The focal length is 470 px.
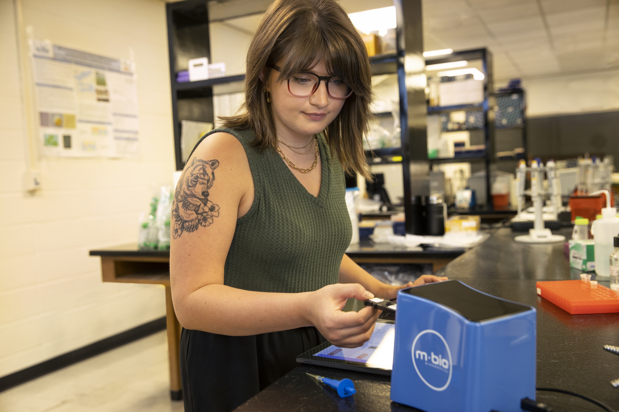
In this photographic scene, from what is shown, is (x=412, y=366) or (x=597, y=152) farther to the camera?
(x=597, y=152)

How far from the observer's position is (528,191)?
2.99 meters

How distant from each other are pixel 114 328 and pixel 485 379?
3843 mm

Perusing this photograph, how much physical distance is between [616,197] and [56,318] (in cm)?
485

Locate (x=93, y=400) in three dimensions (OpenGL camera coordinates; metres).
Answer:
(-1.30, -1.17, -2.83)

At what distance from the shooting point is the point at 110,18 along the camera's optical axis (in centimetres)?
388

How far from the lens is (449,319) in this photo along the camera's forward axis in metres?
0.57

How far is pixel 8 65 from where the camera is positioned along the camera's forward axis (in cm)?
312

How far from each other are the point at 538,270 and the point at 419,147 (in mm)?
1576

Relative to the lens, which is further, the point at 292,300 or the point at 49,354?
the point at 49,354

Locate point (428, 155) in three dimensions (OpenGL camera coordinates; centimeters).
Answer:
(90, 38, -357)

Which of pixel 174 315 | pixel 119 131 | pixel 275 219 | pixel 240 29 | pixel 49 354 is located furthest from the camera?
pixel 240 29

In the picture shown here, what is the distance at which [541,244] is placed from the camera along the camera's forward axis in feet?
7.24

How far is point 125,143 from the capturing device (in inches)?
157

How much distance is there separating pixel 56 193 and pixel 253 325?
3128 mm

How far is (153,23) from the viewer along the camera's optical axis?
14.2ft

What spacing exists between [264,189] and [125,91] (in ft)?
11.3

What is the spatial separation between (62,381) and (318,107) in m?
3.05

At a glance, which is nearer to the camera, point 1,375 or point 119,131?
point 1,375

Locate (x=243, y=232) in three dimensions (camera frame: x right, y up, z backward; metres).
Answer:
(-0.14, -0.06, -1.00)

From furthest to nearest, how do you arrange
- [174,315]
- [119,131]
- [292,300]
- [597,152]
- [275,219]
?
[597,152]
[119,131]
[174,315]
[275,219]
[292,300]

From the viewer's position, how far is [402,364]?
65 cm

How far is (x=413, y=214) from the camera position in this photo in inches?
111
